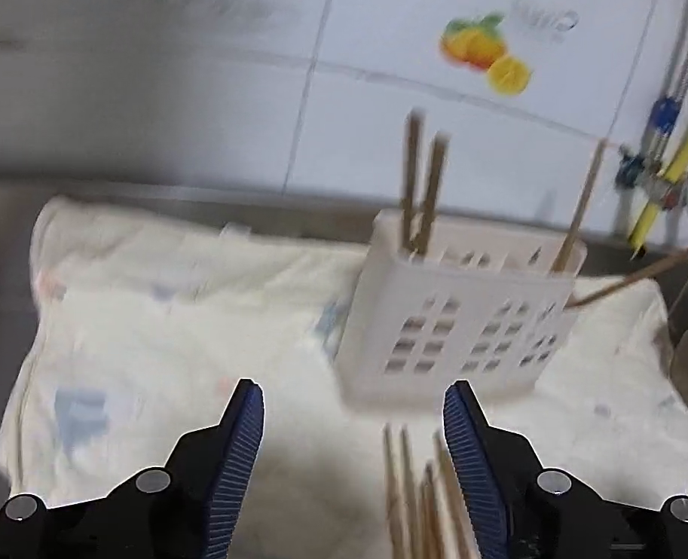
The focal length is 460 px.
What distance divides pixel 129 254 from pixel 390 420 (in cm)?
23.9

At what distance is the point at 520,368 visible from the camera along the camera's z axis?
366 mm

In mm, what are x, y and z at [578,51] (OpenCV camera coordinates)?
(224, -219, 366)

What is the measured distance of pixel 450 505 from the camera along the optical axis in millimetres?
289

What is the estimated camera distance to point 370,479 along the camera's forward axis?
0.978 ft

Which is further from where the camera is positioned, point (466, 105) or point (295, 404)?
point (466, 105)

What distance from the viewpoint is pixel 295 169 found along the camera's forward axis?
0.382 meters

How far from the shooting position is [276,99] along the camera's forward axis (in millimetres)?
342

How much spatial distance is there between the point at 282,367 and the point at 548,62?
1.189ft

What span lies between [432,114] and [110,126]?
0.269 m

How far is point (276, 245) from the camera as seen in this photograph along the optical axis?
1.192ft

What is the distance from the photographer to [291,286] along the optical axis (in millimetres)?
385

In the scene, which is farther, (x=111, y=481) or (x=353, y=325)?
(x=353, y=325)

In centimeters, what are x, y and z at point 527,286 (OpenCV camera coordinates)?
(12.5, 0.5, 30.0)

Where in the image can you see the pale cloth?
(169, 330)

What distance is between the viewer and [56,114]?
0.300 m

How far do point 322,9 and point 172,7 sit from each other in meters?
0.112

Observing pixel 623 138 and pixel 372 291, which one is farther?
pixel 623 138
